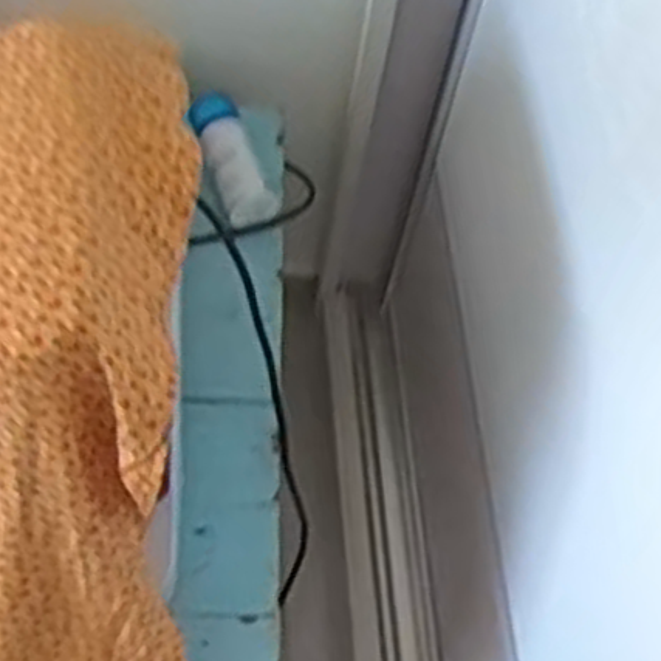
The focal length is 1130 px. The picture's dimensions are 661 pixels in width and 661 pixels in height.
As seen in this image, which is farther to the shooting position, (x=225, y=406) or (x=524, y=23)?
(x=225, y=406)

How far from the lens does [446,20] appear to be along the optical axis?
39.16 inches

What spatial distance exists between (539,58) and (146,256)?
339mm

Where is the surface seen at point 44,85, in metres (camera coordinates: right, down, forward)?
(-0.180, -0.153, 0.688)

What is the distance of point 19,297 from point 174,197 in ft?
0.440

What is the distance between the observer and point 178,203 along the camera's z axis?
700 mm

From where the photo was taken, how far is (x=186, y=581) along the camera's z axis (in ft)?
2.827

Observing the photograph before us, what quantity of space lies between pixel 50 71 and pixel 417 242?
24.22 inches

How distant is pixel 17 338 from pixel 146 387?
3.12 inches

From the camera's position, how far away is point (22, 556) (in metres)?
0.692

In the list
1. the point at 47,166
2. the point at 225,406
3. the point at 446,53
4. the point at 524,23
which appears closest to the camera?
the point at 47,166

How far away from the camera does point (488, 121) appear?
1.020 m

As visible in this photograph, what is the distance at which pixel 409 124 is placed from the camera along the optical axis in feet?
3.727

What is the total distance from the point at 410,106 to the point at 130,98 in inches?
18.09

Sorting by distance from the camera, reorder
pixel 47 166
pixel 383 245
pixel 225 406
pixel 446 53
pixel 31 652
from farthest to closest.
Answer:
1. pixel 383 245
2. pixel 446 53
3. pixel 225 406
4. pixel 31 652
5. pixel 47 166

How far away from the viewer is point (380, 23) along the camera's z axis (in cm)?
103.5

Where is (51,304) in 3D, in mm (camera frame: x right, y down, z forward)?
(-151, -14, 604)

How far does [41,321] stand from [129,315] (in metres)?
0.057

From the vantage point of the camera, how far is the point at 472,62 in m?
0.999

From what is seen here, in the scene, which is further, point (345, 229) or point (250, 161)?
point (345, 229)

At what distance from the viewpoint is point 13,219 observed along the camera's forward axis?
0.621 m

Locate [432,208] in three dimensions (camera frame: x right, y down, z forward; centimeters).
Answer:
(10.5, -12.7, 117.5)

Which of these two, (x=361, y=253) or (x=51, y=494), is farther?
(x=361, y=253)
